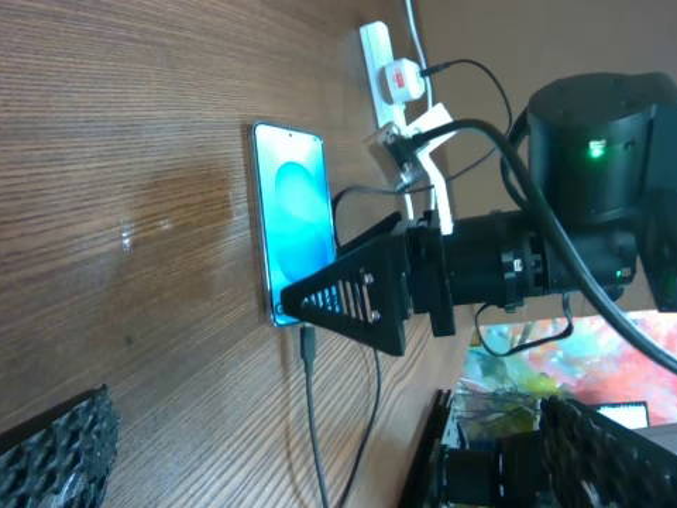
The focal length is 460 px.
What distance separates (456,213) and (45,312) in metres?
0.898

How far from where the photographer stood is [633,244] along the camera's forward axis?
251mm

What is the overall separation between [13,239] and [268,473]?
207 millimetres

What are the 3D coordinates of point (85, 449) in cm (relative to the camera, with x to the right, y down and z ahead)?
(-4.7, 3.6, 8.3)

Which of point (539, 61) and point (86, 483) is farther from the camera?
point (539, 61)

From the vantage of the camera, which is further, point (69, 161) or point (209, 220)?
point (209, 220)

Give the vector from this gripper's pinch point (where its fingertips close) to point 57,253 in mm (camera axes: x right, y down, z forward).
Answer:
(-116, -34, 95)

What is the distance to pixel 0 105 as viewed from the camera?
17.8cm

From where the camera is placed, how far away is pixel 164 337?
0.234m

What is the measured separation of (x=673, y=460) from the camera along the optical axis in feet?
0.222

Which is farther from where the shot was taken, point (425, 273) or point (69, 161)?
point (425, 273)

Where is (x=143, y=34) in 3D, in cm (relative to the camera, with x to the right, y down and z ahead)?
(-10.7, -12.0, 24.8)

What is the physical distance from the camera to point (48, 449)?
73 millimetres

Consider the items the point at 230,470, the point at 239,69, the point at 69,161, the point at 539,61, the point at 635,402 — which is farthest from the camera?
the point at 635,402

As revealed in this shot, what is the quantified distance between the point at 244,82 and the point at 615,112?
0.237 metres

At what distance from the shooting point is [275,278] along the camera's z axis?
327 millimetres

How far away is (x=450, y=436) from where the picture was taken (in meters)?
0.593

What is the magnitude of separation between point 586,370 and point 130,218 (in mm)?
2585

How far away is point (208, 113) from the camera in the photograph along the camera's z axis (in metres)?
0.289

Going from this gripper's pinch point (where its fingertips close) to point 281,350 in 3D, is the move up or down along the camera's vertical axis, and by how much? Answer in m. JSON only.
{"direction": "down", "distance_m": 0.035}

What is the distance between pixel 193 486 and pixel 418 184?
217mm

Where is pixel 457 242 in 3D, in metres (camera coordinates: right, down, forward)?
(0.072, -0.007, 0.276)

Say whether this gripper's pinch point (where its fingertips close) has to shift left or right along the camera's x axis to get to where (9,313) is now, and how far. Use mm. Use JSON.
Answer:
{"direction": "left", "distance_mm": 123}

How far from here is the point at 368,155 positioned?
538 mm

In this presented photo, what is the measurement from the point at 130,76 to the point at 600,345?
2546 mm

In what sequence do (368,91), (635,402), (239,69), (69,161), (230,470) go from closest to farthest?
(69,161) → (230,470) → (239,69) → (368,91) → (635,402)

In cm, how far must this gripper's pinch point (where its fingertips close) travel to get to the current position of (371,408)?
37.7
